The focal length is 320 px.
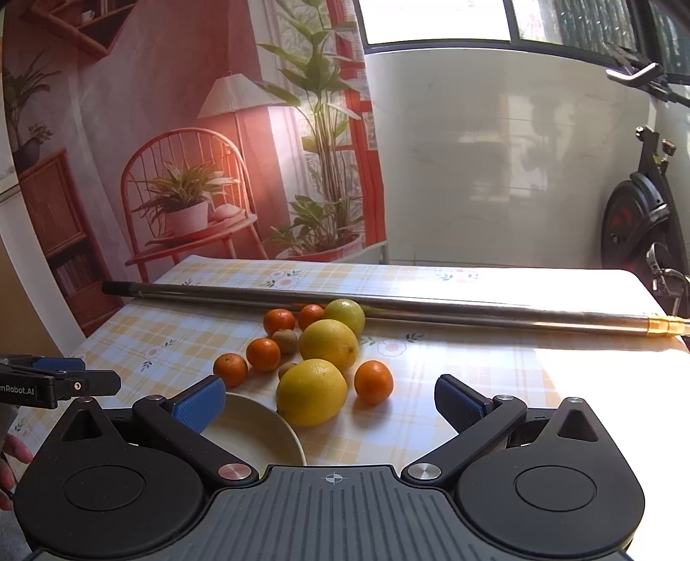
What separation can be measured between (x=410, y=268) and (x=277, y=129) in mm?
718

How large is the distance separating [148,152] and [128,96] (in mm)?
202

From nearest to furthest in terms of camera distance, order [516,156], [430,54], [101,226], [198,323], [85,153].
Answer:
[198,323] → [85,153] → [101,226] → [430,54] → [516,156]

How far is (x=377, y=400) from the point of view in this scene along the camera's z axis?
27.2cm

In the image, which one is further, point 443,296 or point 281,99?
point 281,99

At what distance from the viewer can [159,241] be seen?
911 millimetres

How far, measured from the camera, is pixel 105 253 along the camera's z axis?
0.831m

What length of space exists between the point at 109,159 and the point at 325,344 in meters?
0.905

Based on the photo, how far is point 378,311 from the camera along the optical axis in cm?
37.4

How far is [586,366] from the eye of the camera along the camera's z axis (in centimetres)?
25.3

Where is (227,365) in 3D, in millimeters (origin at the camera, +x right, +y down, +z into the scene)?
(-108, 66, 317)

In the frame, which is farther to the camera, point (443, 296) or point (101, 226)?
point (101, 226)

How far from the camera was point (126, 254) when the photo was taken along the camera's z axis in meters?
0.871

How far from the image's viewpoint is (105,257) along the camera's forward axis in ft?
2.738

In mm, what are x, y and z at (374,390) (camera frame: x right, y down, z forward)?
(37, 77, 270)

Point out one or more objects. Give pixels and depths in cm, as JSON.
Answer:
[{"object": "empty cream bowl", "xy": [259, 436], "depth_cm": 25.9}, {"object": "long metal pole", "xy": [388, 304], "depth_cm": 36.9}]

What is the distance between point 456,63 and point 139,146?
118.2 centimetres

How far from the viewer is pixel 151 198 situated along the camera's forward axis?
2.745ft
